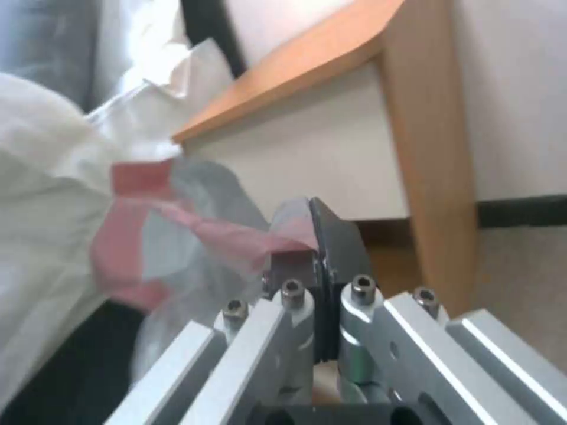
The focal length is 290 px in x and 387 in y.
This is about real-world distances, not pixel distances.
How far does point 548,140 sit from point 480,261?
20.8 cm

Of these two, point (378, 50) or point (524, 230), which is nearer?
point (378, 50)

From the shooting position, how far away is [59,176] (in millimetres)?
380

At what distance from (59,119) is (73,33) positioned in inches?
10.65

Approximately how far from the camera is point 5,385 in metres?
0.328

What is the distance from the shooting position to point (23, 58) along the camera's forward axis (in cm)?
51.1

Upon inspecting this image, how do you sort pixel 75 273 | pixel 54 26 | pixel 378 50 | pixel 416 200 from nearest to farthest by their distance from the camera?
1. pixel 378 50
2. pixel 416 200
3. pixel 75 273
4. pixel 54 26

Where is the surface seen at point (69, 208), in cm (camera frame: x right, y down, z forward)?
(-30.9, -0.3, 40.7)

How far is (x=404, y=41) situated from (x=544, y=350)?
0.434 m

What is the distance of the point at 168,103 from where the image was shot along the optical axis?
1.958 feet

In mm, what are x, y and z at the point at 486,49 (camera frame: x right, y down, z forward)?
(361, -217, 507)

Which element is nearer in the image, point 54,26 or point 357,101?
point 357,101

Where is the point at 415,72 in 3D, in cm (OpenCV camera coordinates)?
(15.7, -12.5, 34.3)

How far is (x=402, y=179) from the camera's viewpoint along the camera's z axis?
0.325 m

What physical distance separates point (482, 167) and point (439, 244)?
11.94 inches

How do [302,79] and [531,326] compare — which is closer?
[302,79]

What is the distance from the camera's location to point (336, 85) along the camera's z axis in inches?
12.40

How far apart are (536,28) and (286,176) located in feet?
1.478

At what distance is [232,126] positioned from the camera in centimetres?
43.1

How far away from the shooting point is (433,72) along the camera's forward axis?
0.402 meters

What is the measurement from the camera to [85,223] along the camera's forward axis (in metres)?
0.427

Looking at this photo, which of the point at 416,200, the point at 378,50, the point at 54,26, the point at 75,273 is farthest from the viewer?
the point at 54,26

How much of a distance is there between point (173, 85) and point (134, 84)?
0.074 meters
